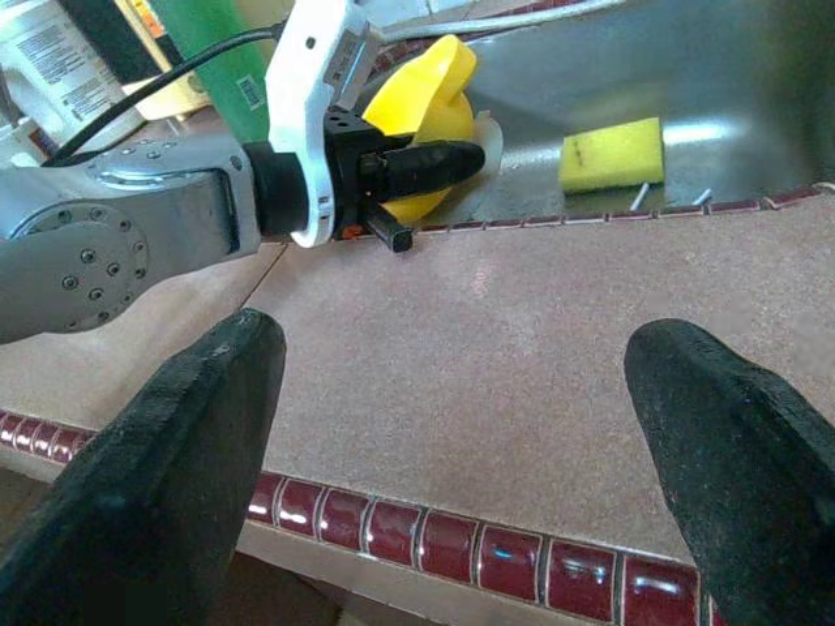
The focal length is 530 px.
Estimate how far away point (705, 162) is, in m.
0.473
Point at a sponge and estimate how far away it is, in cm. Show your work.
Pixel: (621, 155)
Edges: (560, 162), (661, 149)
Size in pixels = √((661 − 560)² + (162 − 149)²) = 102 px
Actual size ≈ 9.2 cm
Distance from the camera = focal length × actual size ÷ size in pixels = 530 × 9.2 ÷ 102 = 47.8 cm
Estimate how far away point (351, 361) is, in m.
0.228
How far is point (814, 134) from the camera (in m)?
0.375
